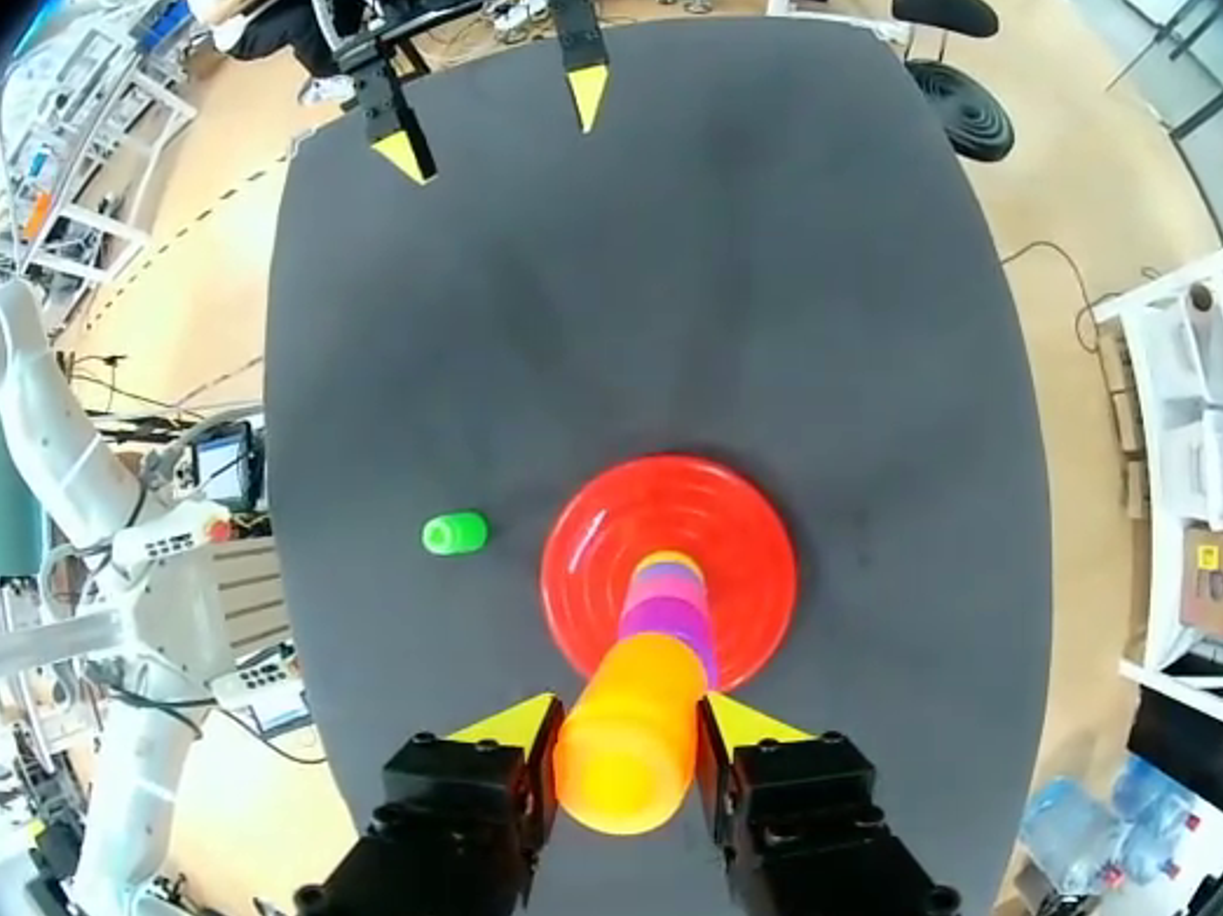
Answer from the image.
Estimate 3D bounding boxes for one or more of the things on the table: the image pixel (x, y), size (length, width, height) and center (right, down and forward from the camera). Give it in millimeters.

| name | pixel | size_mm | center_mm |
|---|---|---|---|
| green plastic cup | [458, 532] | [28, 24, 53] | [-102, 48, 325] |

